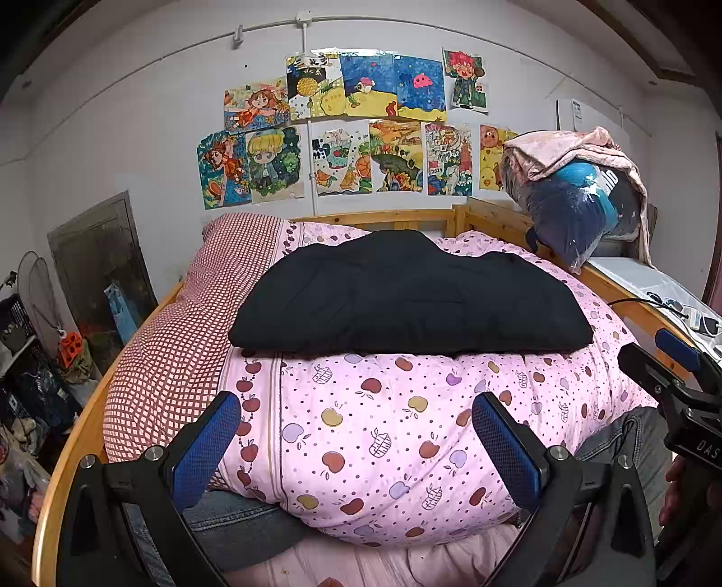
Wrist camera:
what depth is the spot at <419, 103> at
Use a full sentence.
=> The spot at <419, 103> is at a depth of 102.6 centimetres.
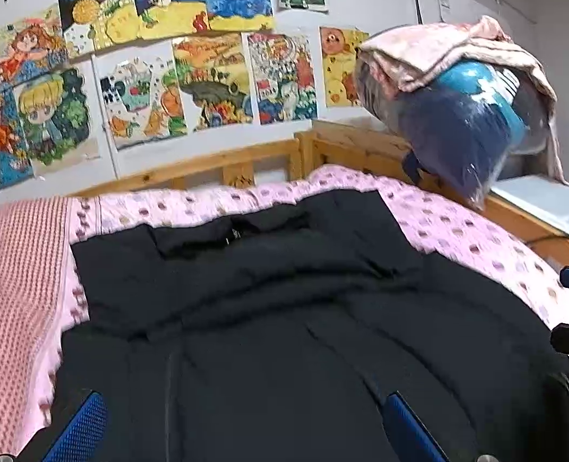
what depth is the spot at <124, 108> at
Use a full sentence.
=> The spot at <124, 108> is at a depth of 101.3 centimetres.
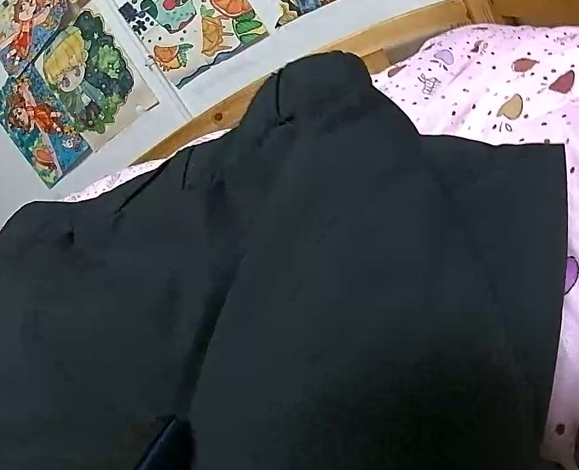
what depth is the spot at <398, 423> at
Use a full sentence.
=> The spot at <398, 423> is at a depth of 6.6 centimetres.
